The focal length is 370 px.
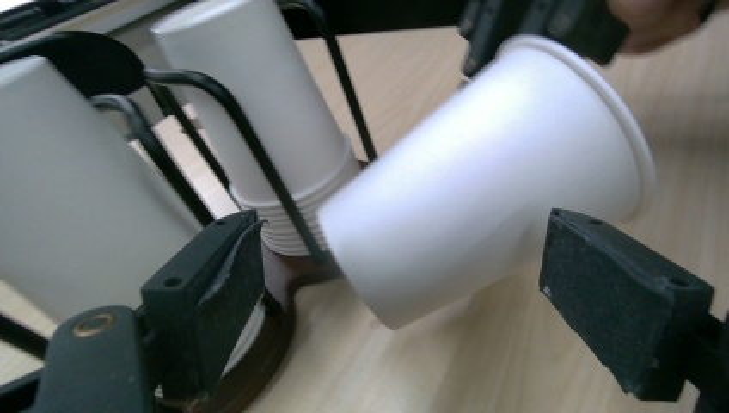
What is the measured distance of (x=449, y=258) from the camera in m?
0.113

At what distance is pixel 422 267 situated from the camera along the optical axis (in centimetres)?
11.4

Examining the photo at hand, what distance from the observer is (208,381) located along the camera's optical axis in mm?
68

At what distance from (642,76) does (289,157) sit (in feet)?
0.928

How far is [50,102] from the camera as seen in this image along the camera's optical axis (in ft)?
0.382

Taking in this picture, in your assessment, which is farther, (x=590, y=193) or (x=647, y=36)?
(x=647, y=36)

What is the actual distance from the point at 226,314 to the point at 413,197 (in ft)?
0.208

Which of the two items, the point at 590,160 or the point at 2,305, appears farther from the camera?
the point at 2,305

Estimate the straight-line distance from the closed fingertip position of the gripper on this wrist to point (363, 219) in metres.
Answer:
0.012

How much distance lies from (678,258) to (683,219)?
0.028 meters

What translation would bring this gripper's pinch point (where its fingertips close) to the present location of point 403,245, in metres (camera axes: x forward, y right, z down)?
(0.000, 0.002, 0.004)

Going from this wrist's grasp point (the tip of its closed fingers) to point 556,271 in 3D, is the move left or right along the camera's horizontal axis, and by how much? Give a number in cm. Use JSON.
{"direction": "right", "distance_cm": 3.6}

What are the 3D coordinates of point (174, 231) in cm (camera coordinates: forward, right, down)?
(15.1, -7.7, 1.0)

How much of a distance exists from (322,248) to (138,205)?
10.5 cm

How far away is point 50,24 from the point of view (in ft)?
4.153

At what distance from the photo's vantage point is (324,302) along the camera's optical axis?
0.212 m

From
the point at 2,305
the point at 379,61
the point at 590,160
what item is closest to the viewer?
the point at 590,160

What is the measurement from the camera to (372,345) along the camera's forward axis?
185mm

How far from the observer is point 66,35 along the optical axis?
2.439ft

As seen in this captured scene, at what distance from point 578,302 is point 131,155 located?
155 millimetres

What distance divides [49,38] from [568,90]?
0.969 m

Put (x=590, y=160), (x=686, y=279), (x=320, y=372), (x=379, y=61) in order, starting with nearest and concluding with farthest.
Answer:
(x=686, y=279) → (x=590, y=160) → (x=320, y=372) → (x=379, y=61)

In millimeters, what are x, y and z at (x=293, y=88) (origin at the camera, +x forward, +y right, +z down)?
(177, -34, -56)

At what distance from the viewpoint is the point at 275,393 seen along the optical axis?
0.590ft

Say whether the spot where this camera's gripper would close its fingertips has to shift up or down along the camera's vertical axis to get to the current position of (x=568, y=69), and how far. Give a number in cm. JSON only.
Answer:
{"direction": "up", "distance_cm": 4.7}

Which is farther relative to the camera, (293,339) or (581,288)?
(293,339)

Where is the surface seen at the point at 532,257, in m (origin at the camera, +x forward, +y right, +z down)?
(0.118, 0.053, 0.016)
